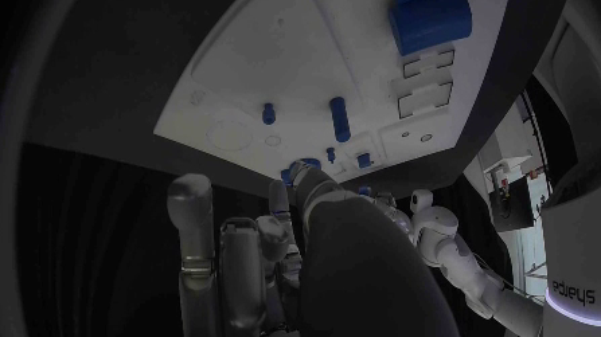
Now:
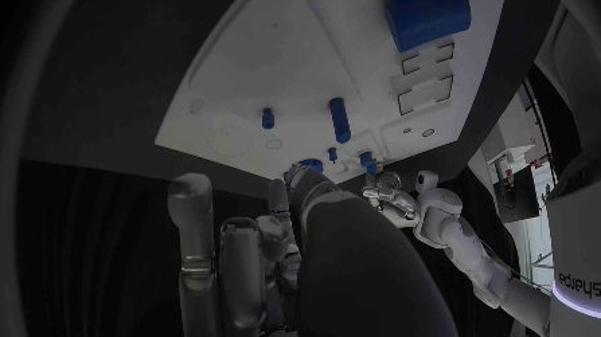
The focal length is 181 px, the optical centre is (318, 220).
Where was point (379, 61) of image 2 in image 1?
[381, 63]
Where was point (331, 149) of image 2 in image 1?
[330, 149]
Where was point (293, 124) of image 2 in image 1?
[293, 121]
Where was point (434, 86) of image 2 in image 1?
[434, 91]
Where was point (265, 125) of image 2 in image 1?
[265, 120]
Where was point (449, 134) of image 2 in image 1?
[447, 141]
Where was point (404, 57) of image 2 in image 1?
[405, 60]
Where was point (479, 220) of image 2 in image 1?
[473, 230]
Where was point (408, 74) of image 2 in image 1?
[408, 78]
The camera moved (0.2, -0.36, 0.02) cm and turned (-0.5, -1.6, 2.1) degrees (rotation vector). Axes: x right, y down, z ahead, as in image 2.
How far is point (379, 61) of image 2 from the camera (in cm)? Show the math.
Same point in image 1: (381, 63)
Lens distortion: too large to triangulate
Depth by eye ~ 14.5 cm
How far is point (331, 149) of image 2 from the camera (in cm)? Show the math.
Same point in image 1: (330, 149)
Lens distortion: too large to triangulate
Depth by eye ~ 28.5 cm
